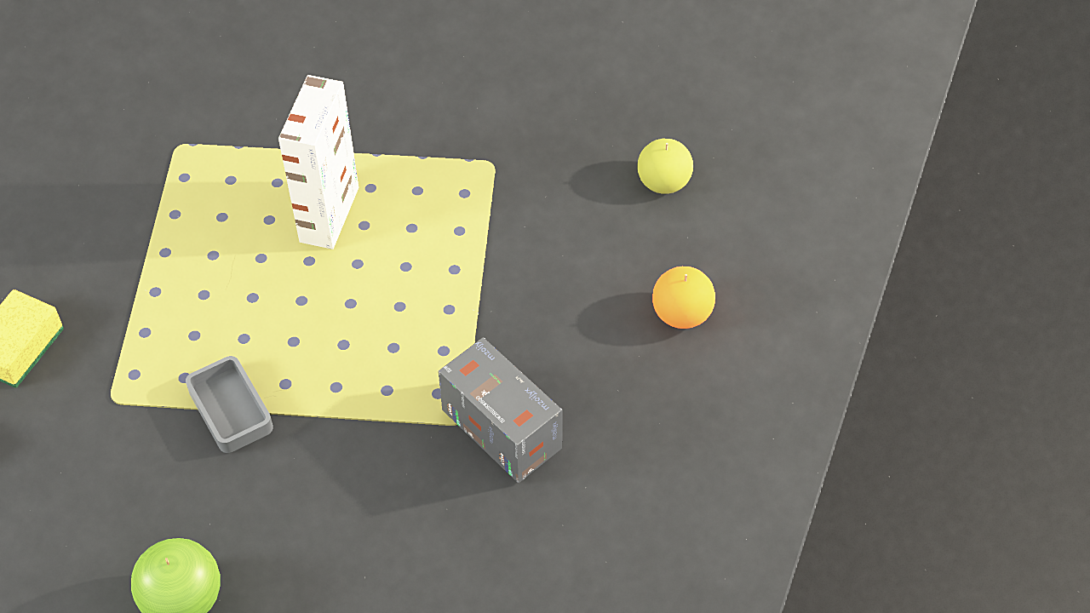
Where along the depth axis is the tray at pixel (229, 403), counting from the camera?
The camera is 5.9ft from the tray at pixel (229, 403).
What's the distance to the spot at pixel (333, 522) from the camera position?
It's roughly 5.6ft from the lens.
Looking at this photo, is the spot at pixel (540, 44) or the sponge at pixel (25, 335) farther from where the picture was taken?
The spot at pixel (540, 44) is deeper.
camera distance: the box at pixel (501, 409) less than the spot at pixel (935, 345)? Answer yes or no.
yes
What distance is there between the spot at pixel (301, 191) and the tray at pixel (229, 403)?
They're about 0.8ft apart.
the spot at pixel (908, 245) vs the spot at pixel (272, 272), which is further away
The spot at pixel (908, 245) is the more distant one.
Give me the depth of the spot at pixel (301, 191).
6.0ft from the camera.
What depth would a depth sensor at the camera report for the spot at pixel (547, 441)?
Around 5.6ft.
